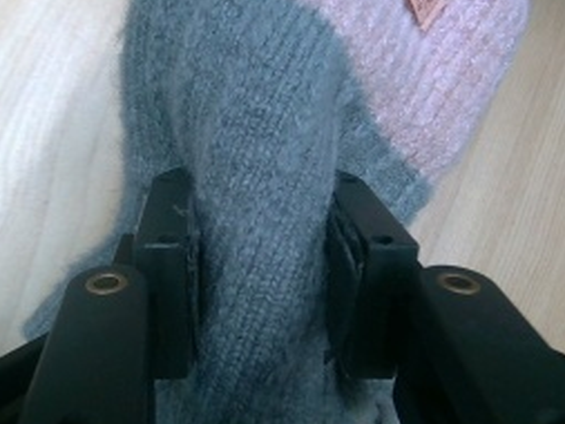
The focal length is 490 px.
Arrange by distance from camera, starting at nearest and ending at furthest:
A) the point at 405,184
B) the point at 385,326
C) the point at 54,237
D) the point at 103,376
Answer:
the point at 103,376 < the point at 385,326 < the point at 405,184 < the point at 54,237

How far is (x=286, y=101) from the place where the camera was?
0.268 feet

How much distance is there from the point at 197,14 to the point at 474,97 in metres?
0.058

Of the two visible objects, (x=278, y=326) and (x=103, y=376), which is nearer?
(x=103, y=376)

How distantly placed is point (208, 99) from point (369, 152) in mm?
34

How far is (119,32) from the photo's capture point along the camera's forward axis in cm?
22.3

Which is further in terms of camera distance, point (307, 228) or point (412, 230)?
point (412, 230)

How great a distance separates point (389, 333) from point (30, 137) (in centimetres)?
19.0

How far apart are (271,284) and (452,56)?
58 mm

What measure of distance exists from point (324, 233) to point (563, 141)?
0.745 ft

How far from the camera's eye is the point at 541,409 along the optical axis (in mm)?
55

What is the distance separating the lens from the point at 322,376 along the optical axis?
0.087 meters

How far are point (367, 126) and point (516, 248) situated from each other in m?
0.182

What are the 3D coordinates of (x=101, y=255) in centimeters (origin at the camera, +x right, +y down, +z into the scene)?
(-7.8, 1.9, 20.2)

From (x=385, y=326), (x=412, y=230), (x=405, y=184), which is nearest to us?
(x=385, y=326)

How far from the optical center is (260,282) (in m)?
0.079

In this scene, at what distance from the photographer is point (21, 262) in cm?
19.4

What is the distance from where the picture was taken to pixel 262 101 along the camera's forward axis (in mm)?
81

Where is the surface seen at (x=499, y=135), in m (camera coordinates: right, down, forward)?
(0.107, -0.038, 0.256)

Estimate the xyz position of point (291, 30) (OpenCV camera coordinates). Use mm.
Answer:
(1, -31, 83)

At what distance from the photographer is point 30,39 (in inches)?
8.38

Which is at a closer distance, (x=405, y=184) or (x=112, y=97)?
(x=405, y=184)

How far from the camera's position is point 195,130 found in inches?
3.39
